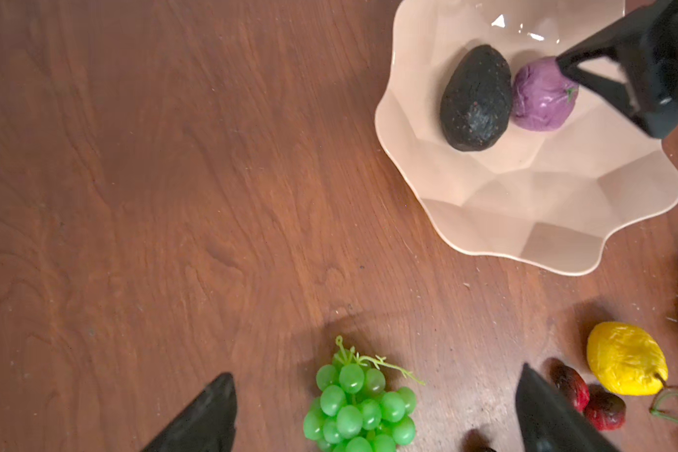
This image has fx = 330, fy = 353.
### In the wrist image, what vertical offset does the avocado have from the end effector's pointing axis, in cm? Count up as positive.
+2.8

### Is the avocado leftwards compared to the claw? Reply YES or NO.
NO

### What about the fruit bowl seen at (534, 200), within 10 centimetres of the jaw tips? Reply YES or NO.
NO

### What is the remaining forward travel for the fingers to reach the avocado, in cm?
20.9

### How much lateral travel brings the tool tip in line with the lemon, in cm? Use signs: + is left.
-19.6

### I want to know how far the lemon is from the camera. (in cm)
26.2

